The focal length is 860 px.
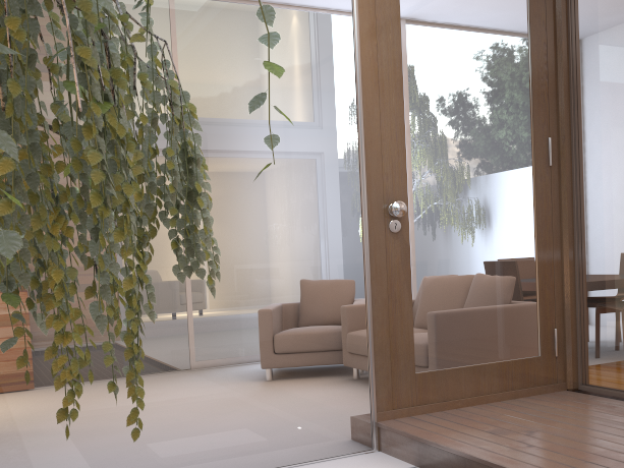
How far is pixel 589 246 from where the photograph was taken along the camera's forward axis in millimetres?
4204

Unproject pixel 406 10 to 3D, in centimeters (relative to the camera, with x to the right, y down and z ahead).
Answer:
(42, -104, 410)

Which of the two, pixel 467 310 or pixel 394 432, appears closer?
pixel 394 432

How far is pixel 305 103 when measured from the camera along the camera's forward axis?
3921 mm

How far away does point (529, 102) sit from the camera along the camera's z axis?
431 cm

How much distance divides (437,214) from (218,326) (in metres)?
1.12

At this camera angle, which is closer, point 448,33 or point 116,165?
point 116,165

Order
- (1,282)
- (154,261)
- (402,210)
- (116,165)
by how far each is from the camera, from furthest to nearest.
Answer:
1. (402,210)
2. (154,261)
3. (1,282)
4. (116,165)

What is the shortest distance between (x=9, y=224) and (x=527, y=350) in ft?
11.3

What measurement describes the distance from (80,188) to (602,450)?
2.35 m

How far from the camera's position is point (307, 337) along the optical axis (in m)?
3.88

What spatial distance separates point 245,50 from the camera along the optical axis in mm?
3847

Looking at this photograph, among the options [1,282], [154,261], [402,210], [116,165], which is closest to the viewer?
[116,165]

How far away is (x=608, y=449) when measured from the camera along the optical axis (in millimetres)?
2969

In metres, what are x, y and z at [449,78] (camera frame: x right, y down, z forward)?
(0.63, -0.75, 4.16)

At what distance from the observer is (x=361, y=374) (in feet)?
13.0

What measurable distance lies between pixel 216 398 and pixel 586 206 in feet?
6.53

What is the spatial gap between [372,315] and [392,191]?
0.58 m

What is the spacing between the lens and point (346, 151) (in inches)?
156

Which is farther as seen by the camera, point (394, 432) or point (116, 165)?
point (394, 432)

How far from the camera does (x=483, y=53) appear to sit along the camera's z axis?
13.9 feet

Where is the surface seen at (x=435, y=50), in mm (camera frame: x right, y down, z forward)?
(560, -873, 4142)

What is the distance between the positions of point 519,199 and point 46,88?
210cm
